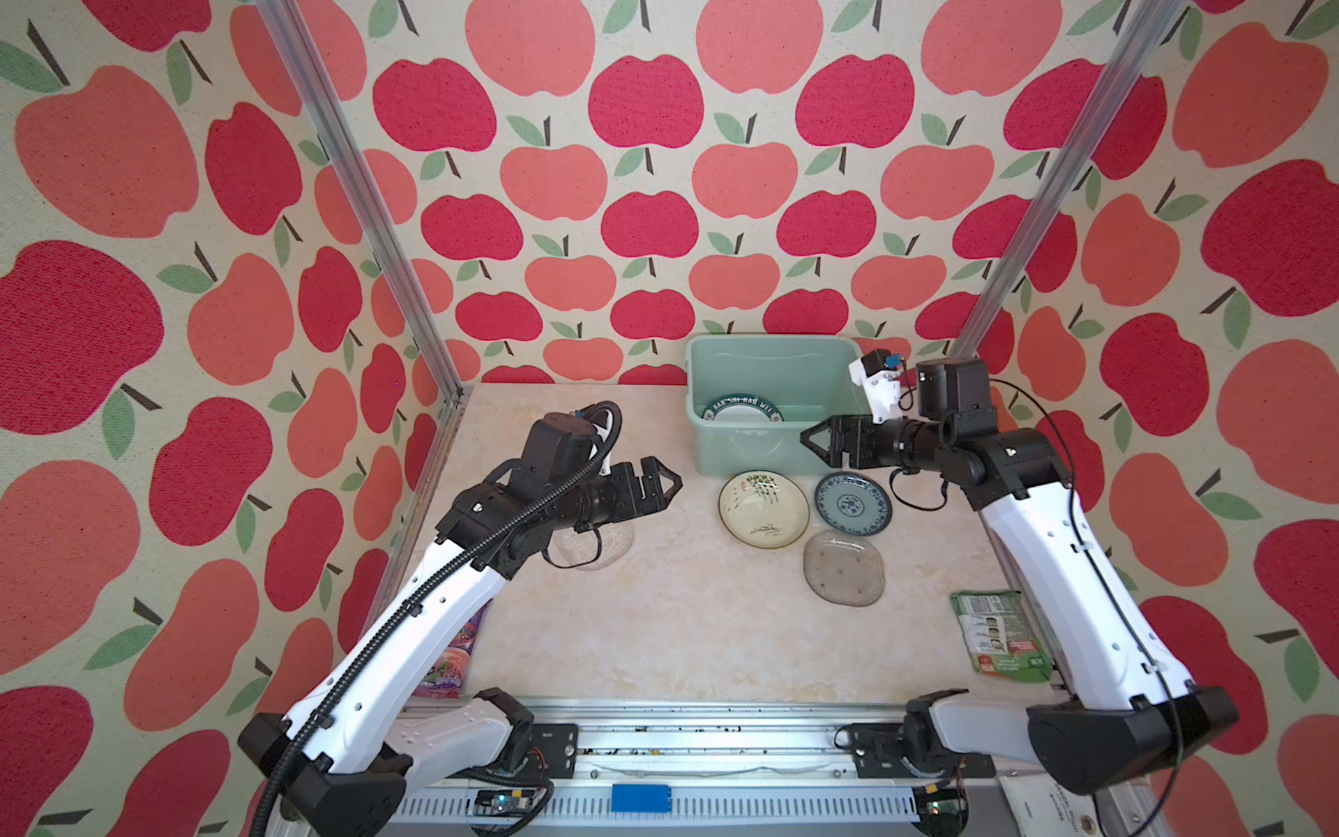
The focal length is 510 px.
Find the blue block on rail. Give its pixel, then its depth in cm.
(651, 797), 72.4 cm
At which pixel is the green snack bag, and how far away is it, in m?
(1006, 624), 0.858 m
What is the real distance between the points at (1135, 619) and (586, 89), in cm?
94.9
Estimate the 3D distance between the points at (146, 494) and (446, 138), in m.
0.67
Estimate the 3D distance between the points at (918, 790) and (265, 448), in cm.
103.3
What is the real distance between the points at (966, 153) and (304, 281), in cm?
109.2
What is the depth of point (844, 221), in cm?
97.2
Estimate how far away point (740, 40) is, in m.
0.77
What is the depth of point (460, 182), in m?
0.90
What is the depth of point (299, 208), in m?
0.76
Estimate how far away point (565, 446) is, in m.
0.50
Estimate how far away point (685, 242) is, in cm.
99.9
